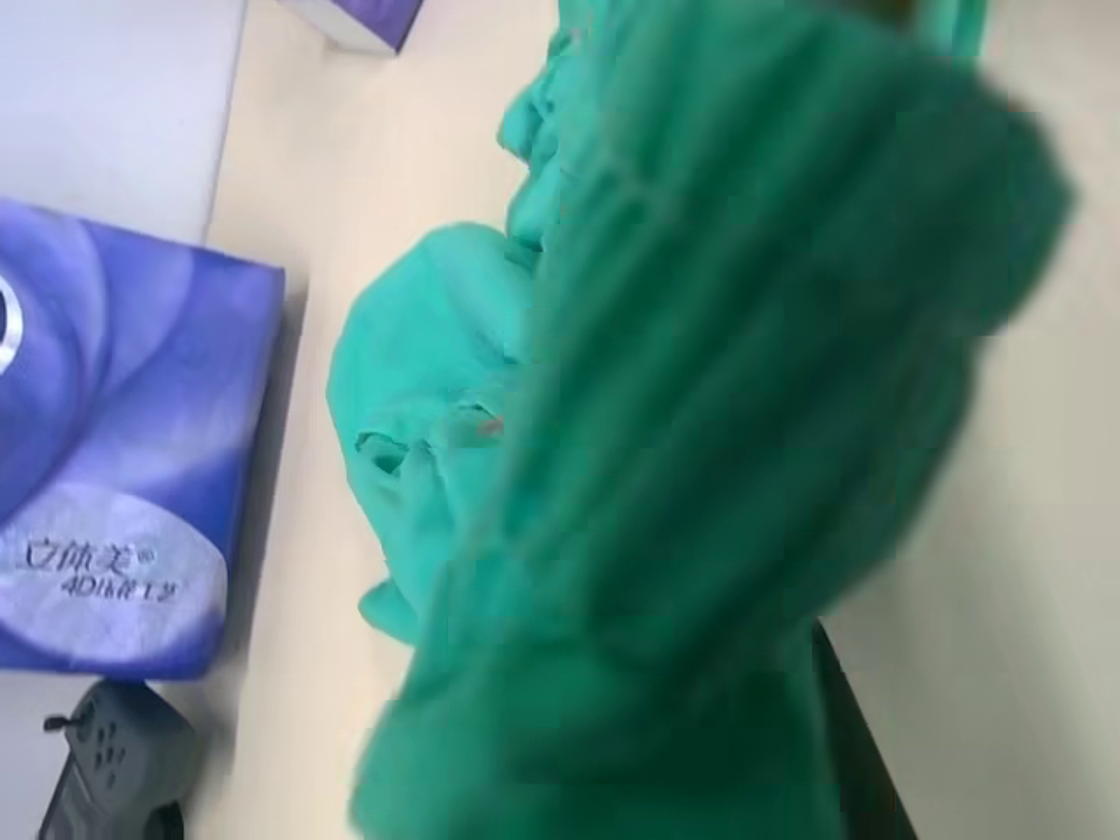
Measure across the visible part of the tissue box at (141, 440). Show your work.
Real span ~ 24.0 cm
Edge pixels: (141, 237), (141, 678)
Span in pixels = 678 - 237 = 441 px
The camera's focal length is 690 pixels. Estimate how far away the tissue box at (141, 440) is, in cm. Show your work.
Depth = focal length * real span / span in pixels = 690 * 24.0 / 441 = 37.6 cm
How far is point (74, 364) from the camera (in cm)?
36.0
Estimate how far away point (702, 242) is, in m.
0.10
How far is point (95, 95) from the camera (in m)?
0.53
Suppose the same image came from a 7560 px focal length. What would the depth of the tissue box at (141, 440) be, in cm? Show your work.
Depth = focal length * real span / span in pixels = 7560 * 24.0 / 441 = 411.4 cm
